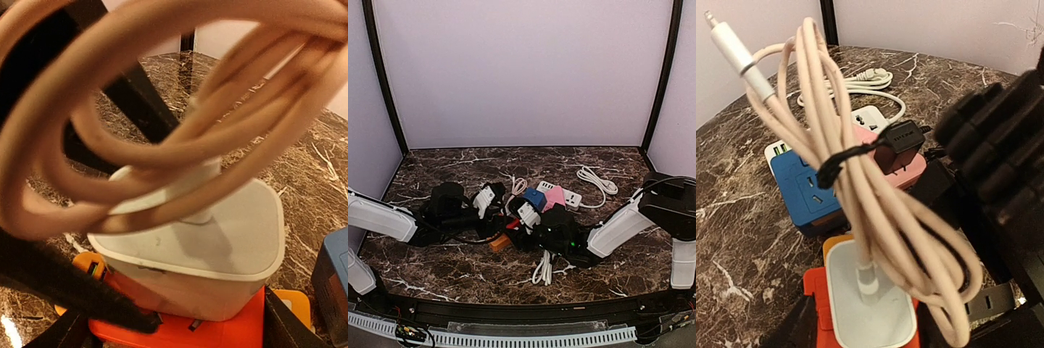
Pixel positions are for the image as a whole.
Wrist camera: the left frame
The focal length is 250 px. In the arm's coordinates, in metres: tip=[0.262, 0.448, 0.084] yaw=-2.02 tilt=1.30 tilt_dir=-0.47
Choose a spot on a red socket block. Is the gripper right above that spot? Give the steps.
Red socket block: pixel (192, 330)
Spot straight below the gripper: (179, 300)
Offset right in the image ≈ 0.003 m
Offset up in the image ≈ -0.017 m
Image right, in the arm's axes = (cos(yaw), sin(yaw)) = (cos(-2.02), sin(-2.02)) = (-0.434, -0.901)
Image up, in the arm's axes = (-sin(yaw), cos(yaw)) = (0.901, -0.434)
Move = offset right × image right + offset up × image up = 0.003 × (-0.434, -0.901) + (-0.017) × (0.901, -0.434) = (-0.017, 0.005) m
New position = tip + move = (0.262, 0.448) + (-0.017, 0.005) = (0.245, 0.453) m
Distance to move = √((-0.017)² + 0.005²) = 0.018 m
Lined up (within 0.02 m)? 0.018 < 0.02, so yes
